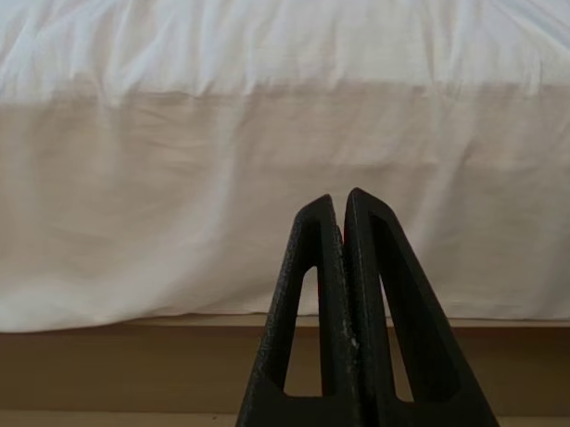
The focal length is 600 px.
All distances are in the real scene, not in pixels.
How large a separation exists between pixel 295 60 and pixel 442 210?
0.524 feet

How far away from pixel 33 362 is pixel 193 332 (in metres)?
0.23

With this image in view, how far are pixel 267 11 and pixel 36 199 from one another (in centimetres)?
23.3

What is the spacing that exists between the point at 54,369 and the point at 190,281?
38.3cm

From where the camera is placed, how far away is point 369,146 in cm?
44.5

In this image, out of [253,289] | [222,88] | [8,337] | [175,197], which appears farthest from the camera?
[8,337]

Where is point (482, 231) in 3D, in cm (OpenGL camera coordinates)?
(15.7, -1.4, -48.1)

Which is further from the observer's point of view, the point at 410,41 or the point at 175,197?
the point at 175,197

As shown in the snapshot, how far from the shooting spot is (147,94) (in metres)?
0.43

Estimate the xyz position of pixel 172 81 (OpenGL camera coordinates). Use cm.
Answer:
(-7.9, 9.3, -43.4)

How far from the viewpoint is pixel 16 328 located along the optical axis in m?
0.55

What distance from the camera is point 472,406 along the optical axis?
0.08 meters

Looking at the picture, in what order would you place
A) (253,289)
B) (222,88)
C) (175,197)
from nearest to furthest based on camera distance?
(222,88) < (175,197) < (253,289)

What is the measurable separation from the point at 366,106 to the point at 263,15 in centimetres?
10.3

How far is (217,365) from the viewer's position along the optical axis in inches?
29.94

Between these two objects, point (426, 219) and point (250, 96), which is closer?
point (250, 96)

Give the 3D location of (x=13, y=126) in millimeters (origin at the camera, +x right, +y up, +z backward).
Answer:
(-199, 64, -450)

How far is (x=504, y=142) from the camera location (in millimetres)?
436

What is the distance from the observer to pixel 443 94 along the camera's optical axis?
428 mm

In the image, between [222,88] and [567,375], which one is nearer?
[222,88]

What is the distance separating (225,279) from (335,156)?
0.14 m

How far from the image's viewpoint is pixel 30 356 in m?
0.76

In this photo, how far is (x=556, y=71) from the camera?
1.384 feet
